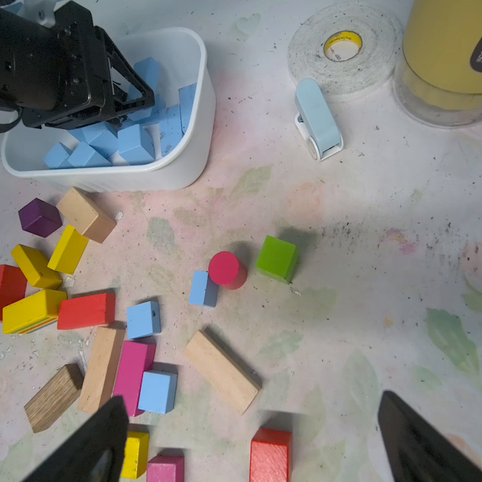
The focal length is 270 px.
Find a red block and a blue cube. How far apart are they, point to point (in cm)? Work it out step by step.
Red block: at (270, 444), depth ≈ 20.4 cm
Blue cube: at (142, 313), depth ≈ 27.3 cm
Offset in the image plane ≈ 14.5 cm
Depth offset = 27.3 - 20.4 = 6.9 cm
Straight-line distance = √(offset in the image plane² + depth offset²) = √(14.5² + 6.9²) = 16.1 cm
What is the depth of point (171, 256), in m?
0.299
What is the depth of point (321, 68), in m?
0.306
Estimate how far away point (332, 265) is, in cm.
25.5
